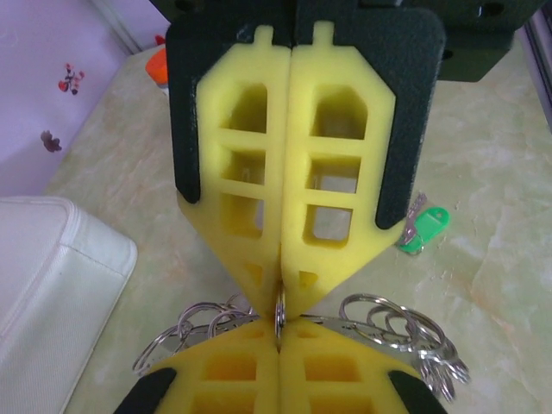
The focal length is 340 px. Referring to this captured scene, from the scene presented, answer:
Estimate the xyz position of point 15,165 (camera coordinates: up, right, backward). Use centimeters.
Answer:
(7.0, -44.2, -56.9)

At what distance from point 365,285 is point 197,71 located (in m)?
0.238

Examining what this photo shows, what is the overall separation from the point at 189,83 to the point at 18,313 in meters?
0.319

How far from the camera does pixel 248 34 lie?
64 millimetres

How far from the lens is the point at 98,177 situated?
0.528 metres

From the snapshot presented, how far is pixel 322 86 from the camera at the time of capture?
6.4 centimetres

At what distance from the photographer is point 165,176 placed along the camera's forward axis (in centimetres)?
45.9

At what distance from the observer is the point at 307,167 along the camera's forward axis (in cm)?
7.0

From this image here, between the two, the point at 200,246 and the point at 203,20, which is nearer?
the point at 203,20

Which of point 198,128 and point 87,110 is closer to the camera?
point 198,128

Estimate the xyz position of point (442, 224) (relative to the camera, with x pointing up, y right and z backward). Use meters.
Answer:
(-0.014, 0.132, -0.268)

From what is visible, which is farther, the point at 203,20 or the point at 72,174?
the point at 72,174

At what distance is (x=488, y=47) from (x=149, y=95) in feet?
2.035

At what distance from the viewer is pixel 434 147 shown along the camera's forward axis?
1.033 ft

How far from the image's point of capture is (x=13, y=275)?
1.023 ft

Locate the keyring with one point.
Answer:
[279, 310]

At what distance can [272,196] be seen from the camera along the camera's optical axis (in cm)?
7.3

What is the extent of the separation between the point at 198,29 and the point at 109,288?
35.2 centimetres
